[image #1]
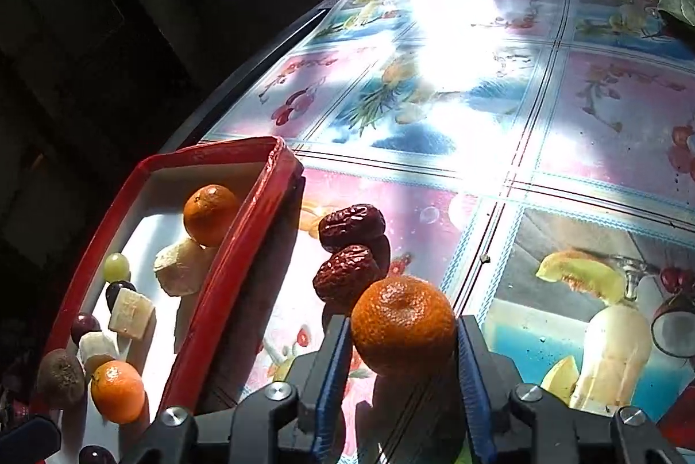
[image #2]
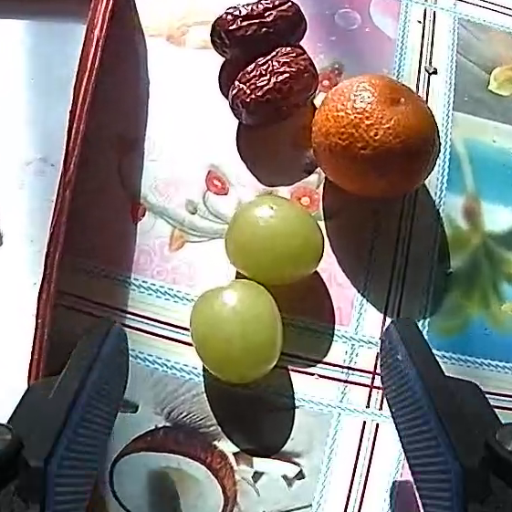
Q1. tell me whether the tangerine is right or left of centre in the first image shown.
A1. Left.

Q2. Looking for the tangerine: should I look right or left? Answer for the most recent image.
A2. Right.

